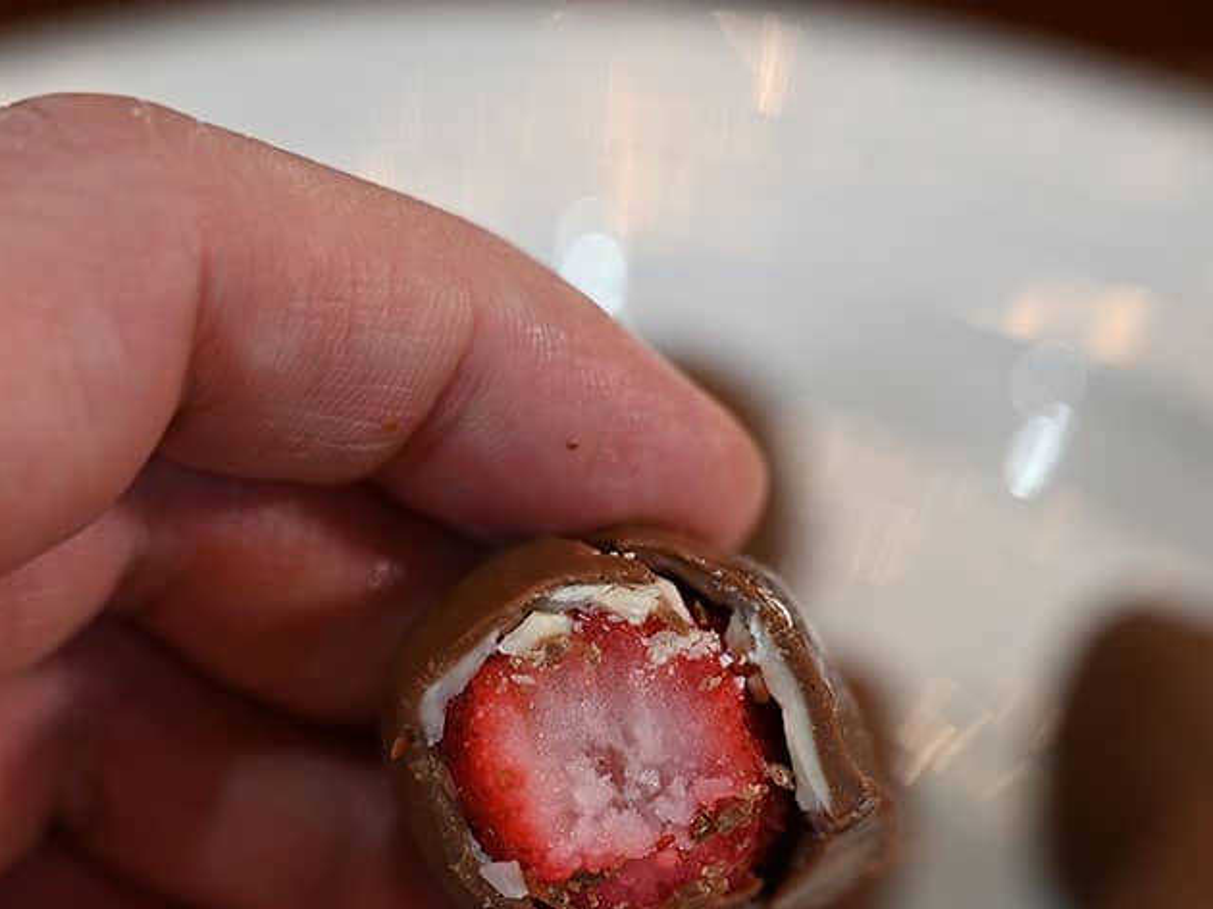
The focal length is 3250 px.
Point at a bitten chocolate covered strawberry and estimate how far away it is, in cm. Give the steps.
Location: (628, 744)
Endpoints: (397, 694), (888, 809)
Size in the image = sqrt((888 - 397)^2 + (809 - 694)^2) = 504 px
Physical size: about 3.4 cm
Depth = focal length * physical size / size in the image = 3250 * 3.4 / 504 = 21.9 cm
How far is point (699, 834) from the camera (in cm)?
22.2
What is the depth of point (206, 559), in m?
0.245
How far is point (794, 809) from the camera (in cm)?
22.5
